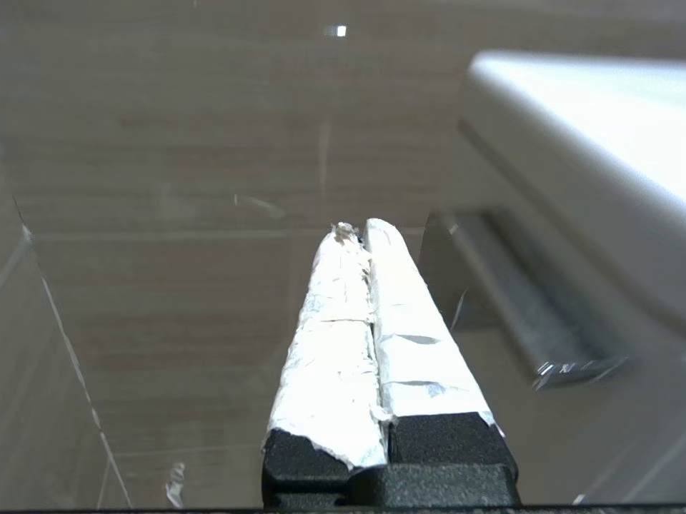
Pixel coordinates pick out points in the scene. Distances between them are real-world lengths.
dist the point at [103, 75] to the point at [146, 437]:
42.5 centimetres
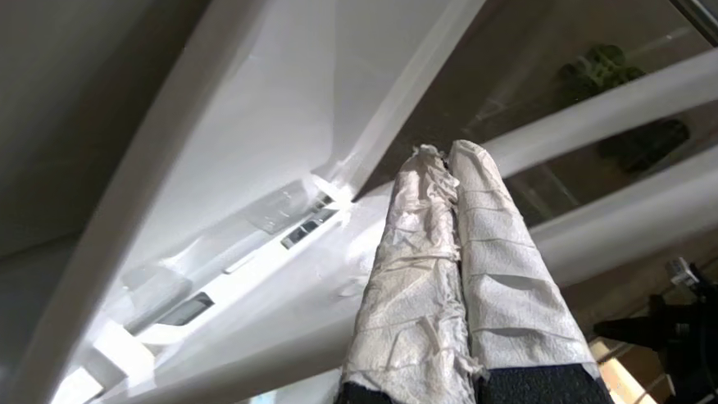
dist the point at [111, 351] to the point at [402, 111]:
30.3 centimetres
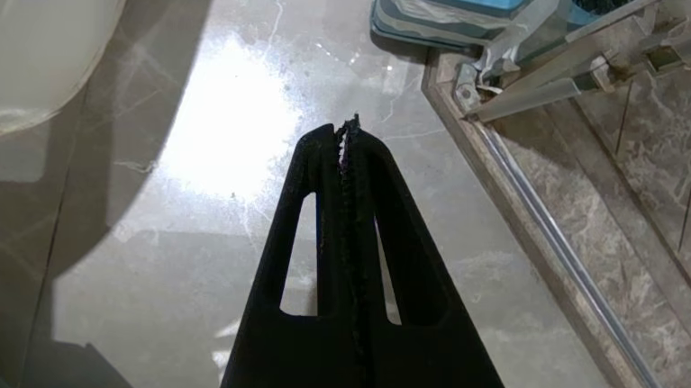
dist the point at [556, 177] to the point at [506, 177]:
4.2 centimetres
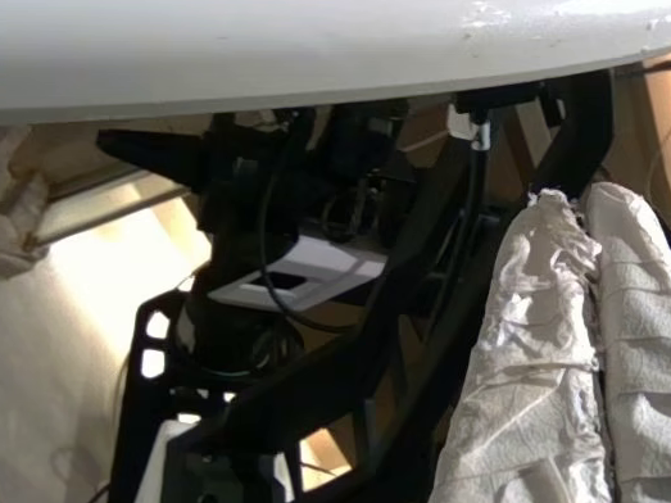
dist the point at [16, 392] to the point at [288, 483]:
82.1 centimetres
